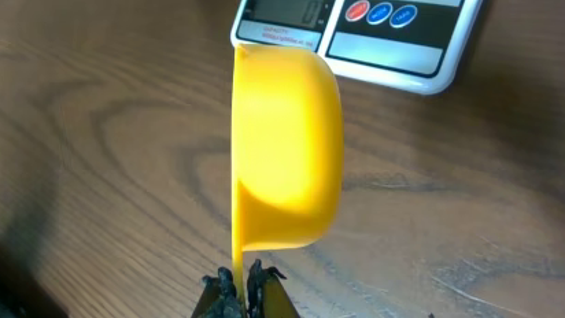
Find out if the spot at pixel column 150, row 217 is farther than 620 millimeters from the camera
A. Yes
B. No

B

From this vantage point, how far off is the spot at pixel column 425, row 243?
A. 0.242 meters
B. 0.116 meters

A

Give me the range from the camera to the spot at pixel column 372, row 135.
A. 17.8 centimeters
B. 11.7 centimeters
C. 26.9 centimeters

C

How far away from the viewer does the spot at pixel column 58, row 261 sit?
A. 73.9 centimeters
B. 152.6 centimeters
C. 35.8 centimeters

C

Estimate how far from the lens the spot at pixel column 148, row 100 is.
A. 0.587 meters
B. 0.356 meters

B

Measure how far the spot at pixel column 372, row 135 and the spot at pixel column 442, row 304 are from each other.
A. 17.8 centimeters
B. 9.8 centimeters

B

